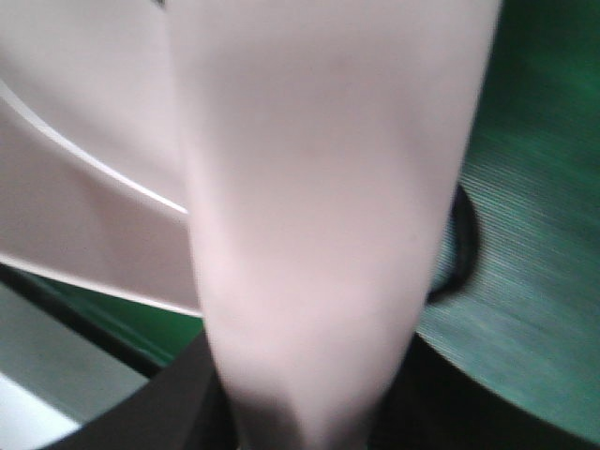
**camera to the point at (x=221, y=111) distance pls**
The camera is 6.7 cm from the point at (x=221, y=111).

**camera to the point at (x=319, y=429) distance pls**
The camera is 8.5 cm from the point at (x=319, y=429).

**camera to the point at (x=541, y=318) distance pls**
The camera is 16.3 cm from the point at (x=541, y=318).

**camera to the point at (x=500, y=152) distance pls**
The camera is 13.7 cm from the point at (x=500, y=152).

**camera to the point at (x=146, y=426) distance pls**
The camera is 6.3 cm from the point at (x=146, y=426).

